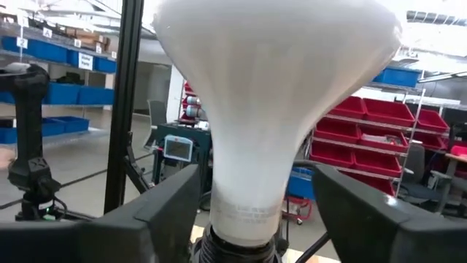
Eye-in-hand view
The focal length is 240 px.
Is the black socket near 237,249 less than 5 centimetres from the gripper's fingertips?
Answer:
yes
